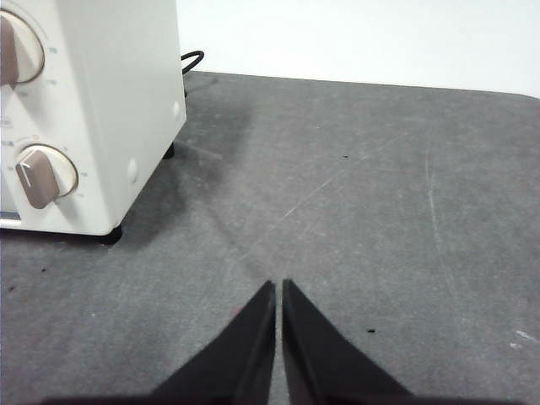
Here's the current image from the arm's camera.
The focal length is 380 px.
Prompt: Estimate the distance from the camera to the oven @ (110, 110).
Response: 24.7 cm

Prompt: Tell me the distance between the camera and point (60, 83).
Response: 20.7 cm

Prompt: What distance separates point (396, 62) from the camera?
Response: 65.0 cm

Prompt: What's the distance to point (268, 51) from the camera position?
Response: 66.0 cm

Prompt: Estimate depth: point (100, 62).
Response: 22.9 cm

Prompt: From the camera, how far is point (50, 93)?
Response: 21.0 cm

